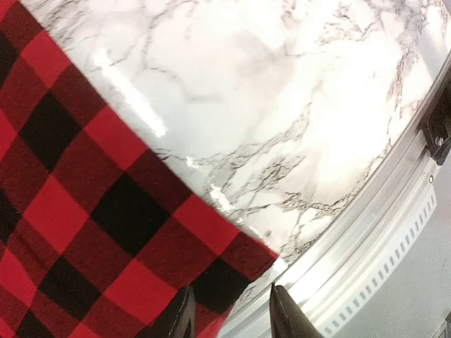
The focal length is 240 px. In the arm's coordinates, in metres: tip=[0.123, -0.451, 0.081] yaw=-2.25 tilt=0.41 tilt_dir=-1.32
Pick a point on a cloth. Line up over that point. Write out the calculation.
Cloth: at (106, 234)
Going straight down, the gripper lands at: (210, 248)
Error right in the picture ≈ -0.067 m
Error up in the picture ≈ 0.013 m
Picture right, in the arm's axes = (cos(yaw), sin(yaw)) = (cos(-2.25), sin(-2.25)) = (-0.628, -0.778)
Picture up, in the arm's axes = (-sin(yaw), cos(yaw)) = (0.778, -0.628)
Move = error right × picture right + error up × picture up = -0.067 × (-0.628, -0.778) + 0.013 × (0.778, -0.628) = (0.052, 0.044) m
Goal = tip + move = (0.123, -0.451) + (0.052, 0.044) = (0.175, -0.407) m
Length of the move = √(0.052² + 0.044²) = 0.068 m
Lined up to begin with (within 0.02 m)? 0.068 ≥ 0.02, so no
